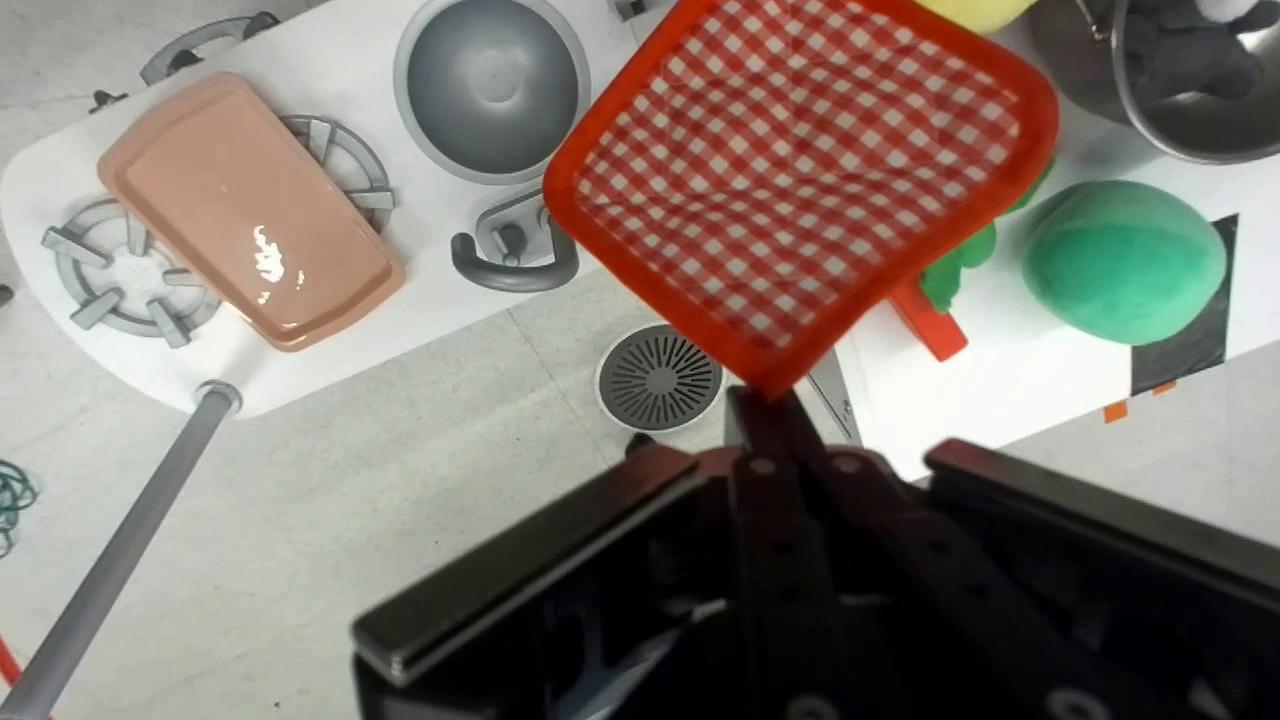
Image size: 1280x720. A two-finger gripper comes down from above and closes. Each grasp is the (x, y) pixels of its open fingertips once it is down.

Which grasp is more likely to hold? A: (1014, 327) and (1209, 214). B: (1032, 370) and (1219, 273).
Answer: A

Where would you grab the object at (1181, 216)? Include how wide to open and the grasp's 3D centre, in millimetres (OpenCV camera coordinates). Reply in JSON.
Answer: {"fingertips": [[1026, 330], [1196, 172]], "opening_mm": 84, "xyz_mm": [191, -43, 298]}

